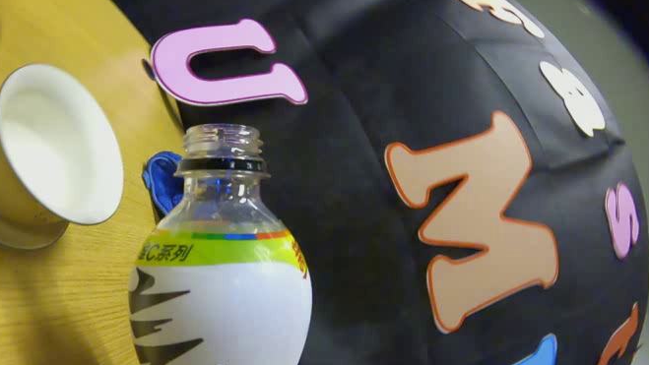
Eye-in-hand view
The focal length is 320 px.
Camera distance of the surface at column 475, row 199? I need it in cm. 53.3
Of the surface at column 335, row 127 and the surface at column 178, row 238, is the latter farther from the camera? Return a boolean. False
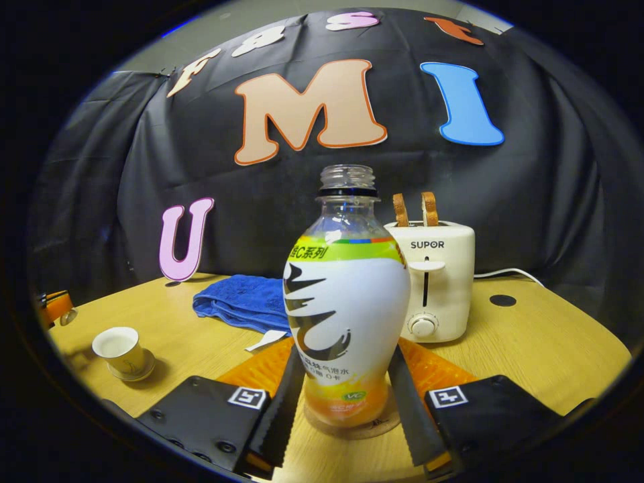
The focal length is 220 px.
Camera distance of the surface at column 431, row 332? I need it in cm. 19.3
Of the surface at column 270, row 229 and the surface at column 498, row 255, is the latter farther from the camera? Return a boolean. False
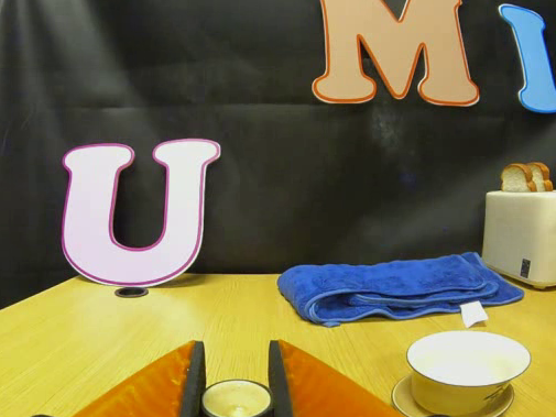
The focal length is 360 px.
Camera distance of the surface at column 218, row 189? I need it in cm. 61.9
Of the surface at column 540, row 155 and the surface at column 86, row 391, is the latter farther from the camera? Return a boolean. False
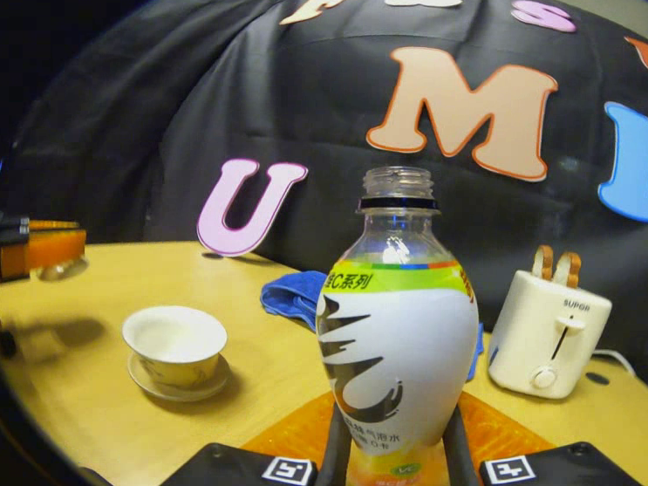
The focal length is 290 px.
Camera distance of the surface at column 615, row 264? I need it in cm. 29.9
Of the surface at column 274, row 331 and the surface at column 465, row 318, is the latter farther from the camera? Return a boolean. False
